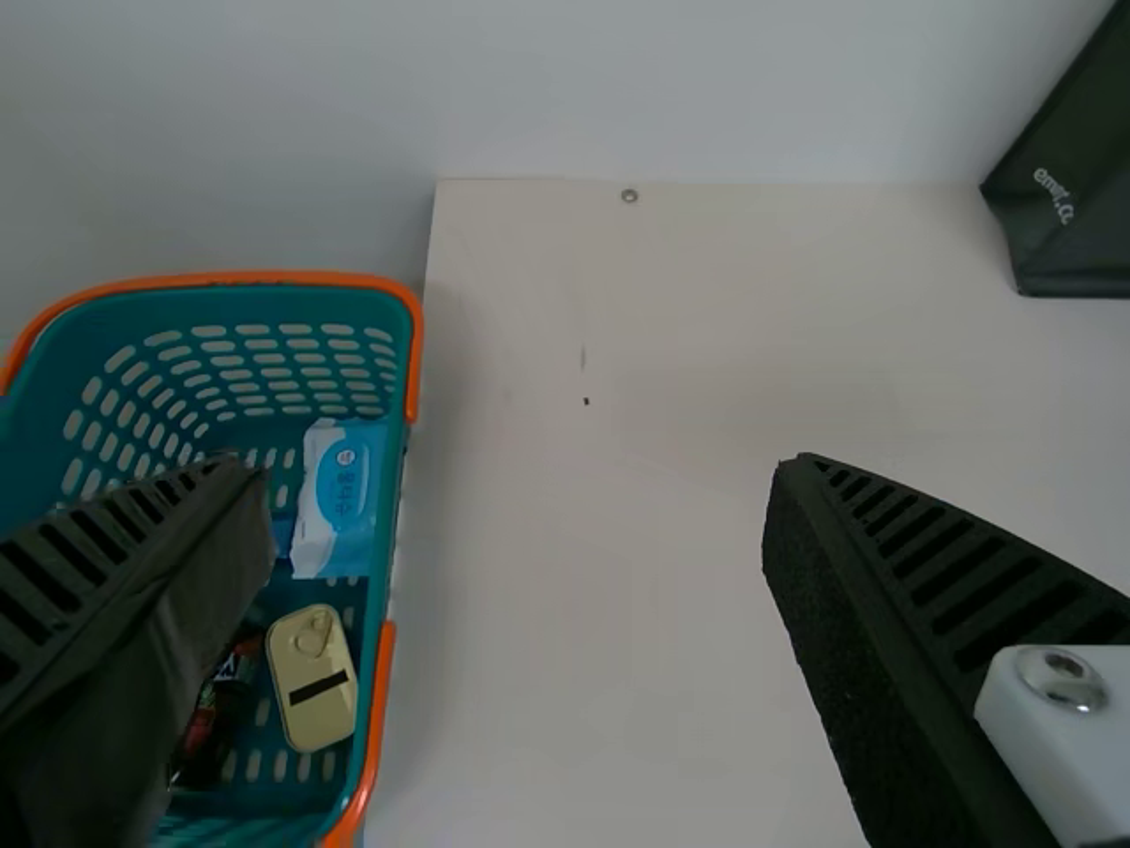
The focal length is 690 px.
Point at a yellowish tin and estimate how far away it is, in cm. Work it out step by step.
Pixel: (311, 677)
Edge pixels: (298, 611), (329, 746)
Apparent span = √((329 - 298)² + (746 - 611)²) = 139 px
Actual span ≈ 9.9 cm
Depth = focal length × actual span / apparent span = 690 × 9.9 / 139 = 49.1 cm
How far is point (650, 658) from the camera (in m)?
0.425
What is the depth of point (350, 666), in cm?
50.5
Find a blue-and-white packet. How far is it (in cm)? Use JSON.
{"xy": [341, 495], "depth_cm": 56.4}
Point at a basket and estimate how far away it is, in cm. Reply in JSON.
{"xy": [384, 513], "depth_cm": 40.7}
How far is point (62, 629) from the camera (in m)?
0.074
